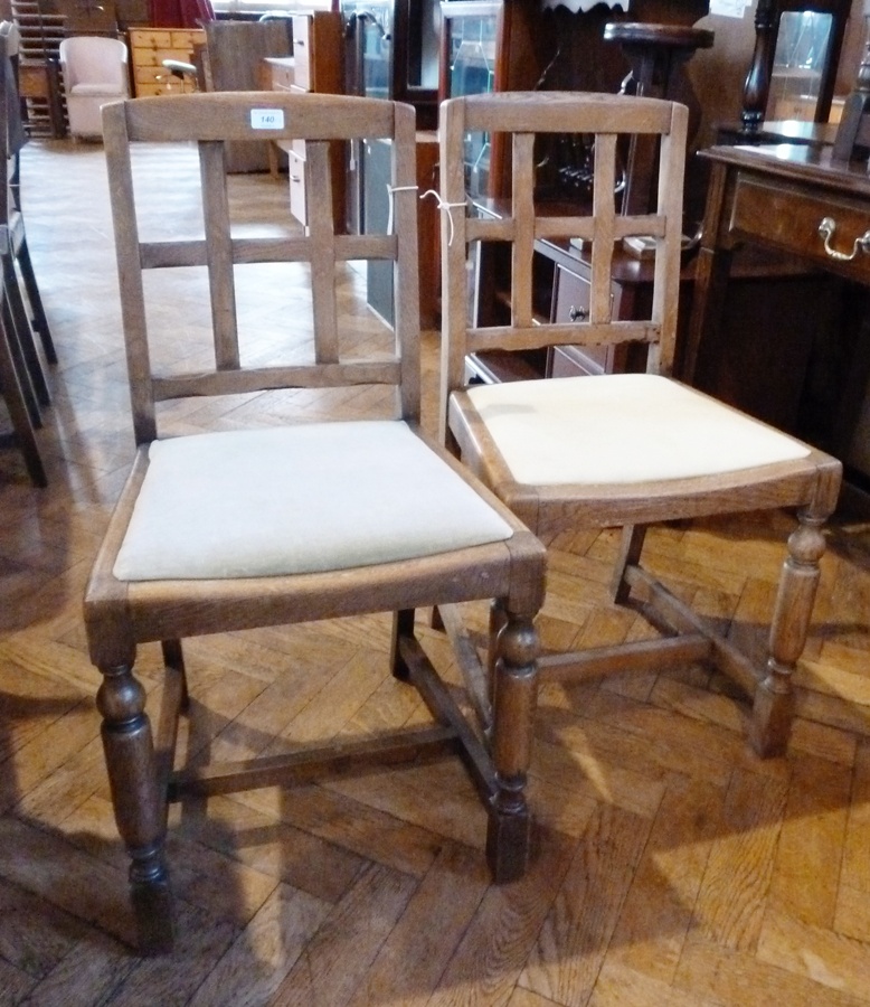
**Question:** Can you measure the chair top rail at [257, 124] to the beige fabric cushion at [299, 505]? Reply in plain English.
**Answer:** approx 1.6 feet

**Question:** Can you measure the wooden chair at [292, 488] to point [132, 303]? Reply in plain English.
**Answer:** approx 1.1 feet

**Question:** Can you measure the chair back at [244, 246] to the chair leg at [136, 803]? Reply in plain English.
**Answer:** approx 2.3 feet

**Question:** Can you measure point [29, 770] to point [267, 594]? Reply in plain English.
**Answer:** approx 2.1 feet

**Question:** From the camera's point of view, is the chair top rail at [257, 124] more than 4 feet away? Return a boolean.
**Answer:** True

